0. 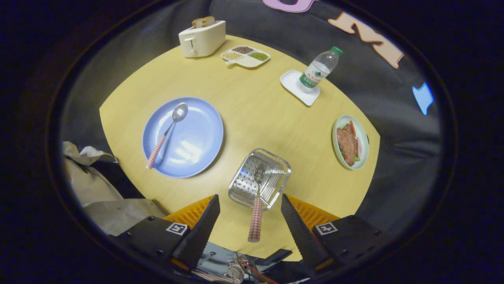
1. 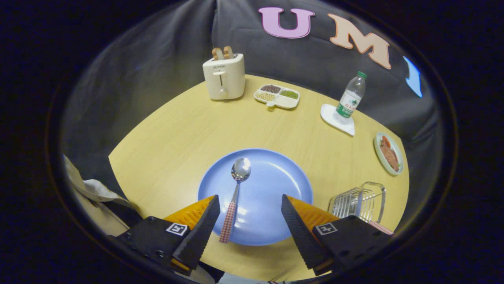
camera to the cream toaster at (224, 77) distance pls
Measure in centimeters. 34 centimetres
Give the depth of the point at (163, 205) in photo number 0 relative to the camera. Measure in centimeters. 24 centimetres
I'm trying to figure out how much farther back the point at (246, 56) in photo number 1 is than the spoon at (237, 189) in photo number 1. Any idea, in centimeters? 32 centimetres
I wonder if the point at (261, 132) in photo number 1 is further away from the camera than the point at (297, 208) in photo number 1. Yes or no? yes
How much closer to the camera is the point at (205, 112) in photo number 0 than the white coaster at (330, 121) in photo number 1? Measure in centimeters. 7 centimetres
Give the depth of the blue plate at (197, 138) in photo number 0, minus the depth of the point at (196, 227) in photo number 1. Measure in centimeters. 22 centimetres
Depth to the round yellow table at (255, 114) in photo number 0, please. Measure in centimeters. 33 centimetres
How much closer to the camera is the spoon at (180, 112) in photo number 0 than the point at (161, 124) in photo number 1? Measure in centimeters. 7 centimetres
